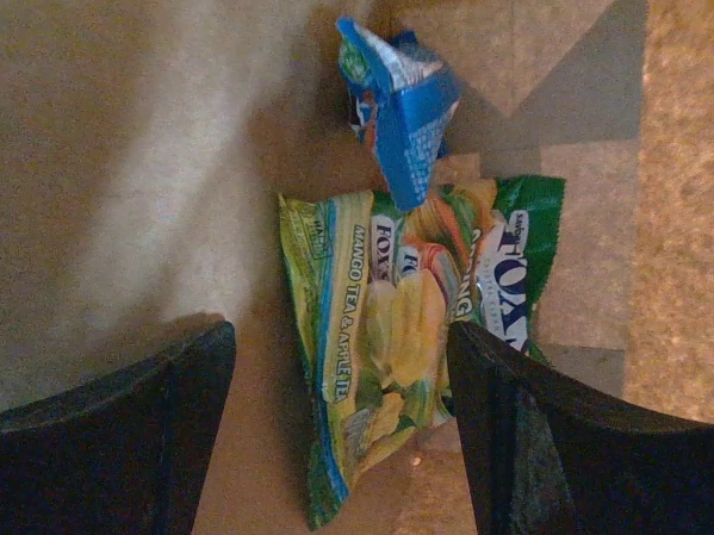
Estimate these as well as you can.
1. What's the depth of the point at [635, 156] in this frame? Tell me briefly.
The camera is 216mm from the point at [635, 156].
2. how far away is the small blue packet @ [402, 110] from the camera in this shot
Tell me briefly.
The camera is 152mm from the small blue packet @ [402, 110].
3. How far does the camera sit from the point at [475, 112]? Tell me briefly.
Approximately 240mm.
